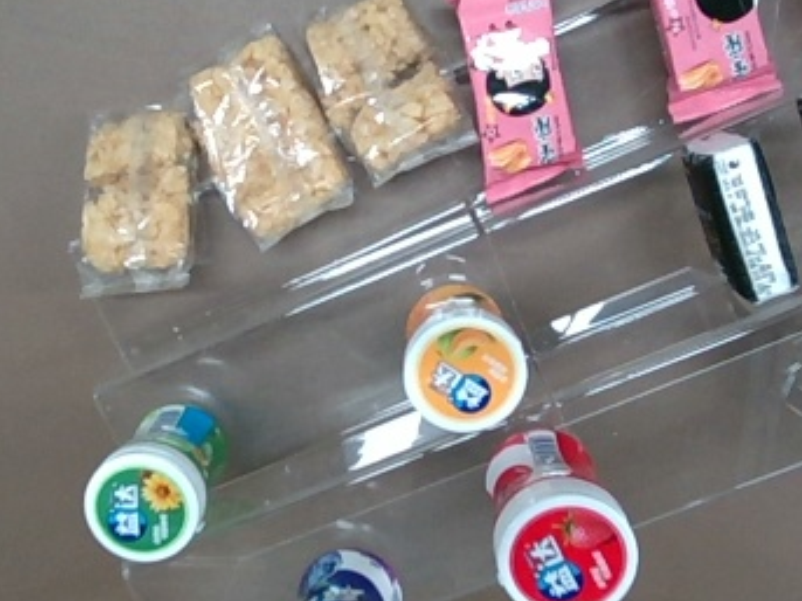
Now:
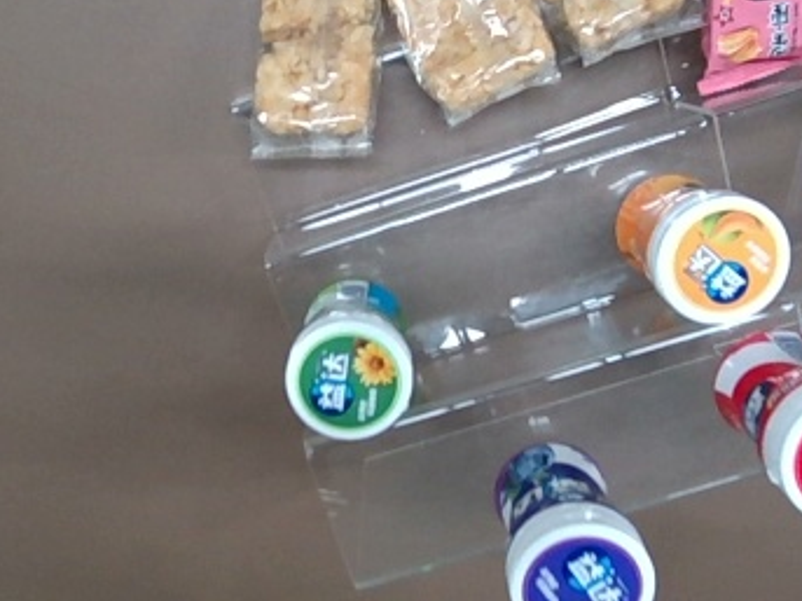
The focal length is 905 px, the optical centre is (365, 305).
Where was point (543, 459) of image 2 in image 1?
[330, 567]
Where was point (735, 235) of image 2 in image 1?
[471, 350]
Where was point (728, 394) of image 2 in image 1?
[492, 494]
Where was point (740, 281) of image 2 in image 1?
[483, 392]
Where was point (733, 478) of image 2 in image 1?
hidden
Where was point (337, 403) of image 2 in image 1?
[133, 529]
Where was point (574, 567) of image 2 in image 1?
out of view
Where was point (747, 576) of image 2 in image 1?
out of view
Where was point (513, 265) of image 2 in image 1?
[353, 368]
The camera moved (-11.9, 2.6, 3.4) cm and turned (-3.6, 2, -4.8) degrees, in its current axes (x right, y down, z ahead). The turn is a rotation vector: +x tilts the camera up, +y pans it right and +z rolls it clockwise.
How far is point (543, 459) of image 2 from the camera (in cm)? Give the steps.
Match in image 1: (330, 567)
Lens distortion: small
Without the rotation = (330, 567) rotated by (3.6, -2, 4.8) degrees = (280, 502)
Shift in x = 280 - 543 = -263 px
Pixels from centre = 280 - 365 = -85 px
Depth = (focal length * move right - pixels from centre * move ahead) / shift = (905 * (-11.9) - (-85) * 3.4) / (-263) = (-10769.5 - (-289)) / (-263) = -10480.5 / (-263) = 39.8 cm
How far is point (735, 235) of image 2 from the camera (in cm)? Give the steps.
Match in image 1: (471, 350)
Lens distortion: small
Without the rotation = (471, 350) rotated by (3.6, -2, 4.8) degrees = (437, 300)
Shift in x = 437 - 735 = -298 px
Pixels from centre = 437 - 365 = 72 px
Depth = (focal length * move right - pixels from centre * move ahead) / shift = (905 * (-11.9) - 72 * 3.4) / (-298) = (-10769.5 - 244.8) / (-298) = -11014.3 / (-298) = 37.0 cm
